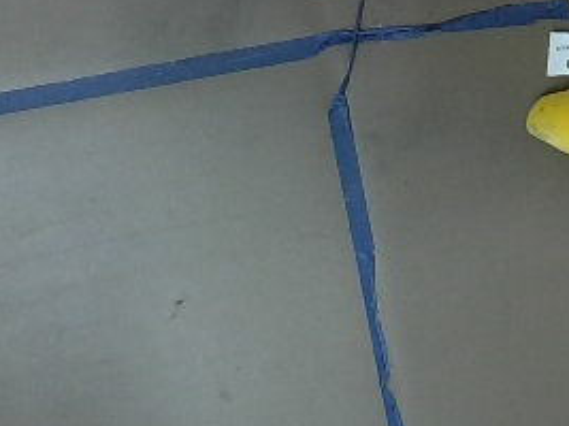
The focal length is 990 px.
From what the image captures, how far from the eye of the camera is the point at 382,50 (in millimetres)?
454

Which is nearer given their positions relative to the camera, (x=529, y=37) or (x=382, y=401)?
(x=529, y=37)

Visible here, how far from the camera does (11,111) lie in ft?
1.56

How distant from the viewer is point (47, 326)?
19.65 inches

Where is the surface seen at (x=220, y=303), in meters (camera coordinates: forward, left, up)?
(0.489, 0.030, -0.044)

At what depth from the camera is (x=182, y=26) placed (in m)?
0.46

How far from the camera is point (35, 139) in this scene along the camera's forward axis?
0.48m

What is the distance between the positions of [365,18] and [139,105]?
111 mm

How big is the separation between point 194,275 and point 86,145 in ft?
0.26

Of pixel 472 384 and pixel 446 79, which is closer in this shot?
pixel 446 79

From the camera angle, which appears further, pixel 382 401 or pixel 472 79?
pixel 382 401

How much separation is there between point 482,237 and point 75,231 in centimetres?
19.2

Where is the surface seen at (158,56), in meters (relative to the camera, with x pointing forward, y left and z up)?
(0.464, 0.056, 0.071)

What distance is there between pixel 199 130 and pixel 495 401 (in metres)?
0.20

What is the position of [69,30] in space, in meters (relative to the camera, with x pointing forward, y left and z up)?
(0.465, 0.096, 0.082)

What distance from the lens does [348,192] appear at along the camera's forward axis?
47.1 centimetres

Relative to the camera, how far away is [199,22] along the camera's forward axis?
0.46 m

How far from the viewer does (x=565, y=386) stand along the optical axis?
48.3 centimetres

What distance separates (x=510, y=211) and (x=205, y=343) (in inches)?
6.35

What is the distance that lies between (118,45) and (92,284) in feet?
0.38

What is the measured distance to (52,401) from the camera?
508 mm
